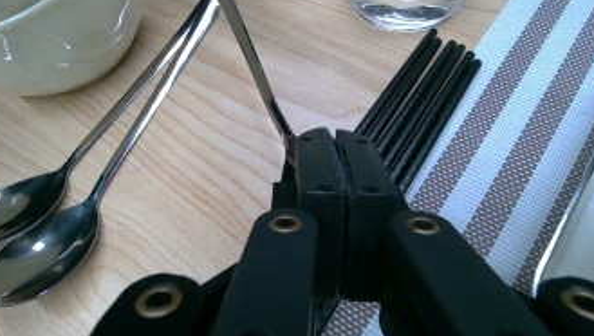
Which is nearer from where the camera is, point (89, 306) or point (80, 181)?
point (89, 306)

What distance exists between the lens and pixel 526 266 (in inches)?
5.63

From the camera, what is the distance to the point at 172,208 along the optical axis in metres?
0.175

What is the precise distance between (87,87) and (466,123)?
19.9cm

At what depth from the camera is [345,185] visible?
88 mm

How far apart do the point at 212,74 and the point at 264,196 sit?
0.079 m

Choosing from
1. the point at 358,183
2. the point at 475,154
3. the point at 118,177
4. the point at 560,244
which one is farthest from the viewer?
the point at 118,177

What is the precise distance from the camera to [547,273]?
0.140 meters

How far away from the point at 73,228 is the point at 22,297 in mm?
32

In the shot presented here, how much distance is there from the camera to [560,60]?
0.180 metres

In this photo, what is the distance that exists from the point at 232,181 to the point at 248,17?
0.344ft

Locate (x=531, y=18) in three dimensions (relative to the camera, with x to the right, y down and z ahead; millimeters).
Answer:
(120, -76, 195)

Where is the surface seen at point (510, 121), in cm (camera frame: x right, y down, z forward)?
(9.3, -2.0, 17.0)

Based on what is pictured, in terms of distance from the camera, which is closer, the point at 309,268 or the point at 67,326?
the point at 309,268

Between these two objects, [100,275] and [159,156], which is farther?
[159,156]

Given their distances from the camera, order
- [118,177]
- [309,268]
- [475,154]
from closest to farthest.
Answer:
[309,268], [475,154], [118,177]

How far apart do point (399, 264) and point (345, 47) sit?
6.16 inches

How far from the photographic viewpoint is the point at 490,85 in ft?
0.590

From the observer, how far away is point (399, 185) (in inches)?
6.32

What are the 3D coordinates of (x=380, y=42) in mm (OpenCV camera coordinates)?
(43, -66, 202)

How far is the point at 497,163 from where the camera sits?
6.40 inches

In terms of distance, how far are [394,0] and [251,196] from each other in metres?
0.120

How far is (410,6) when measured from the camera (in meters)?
0.192
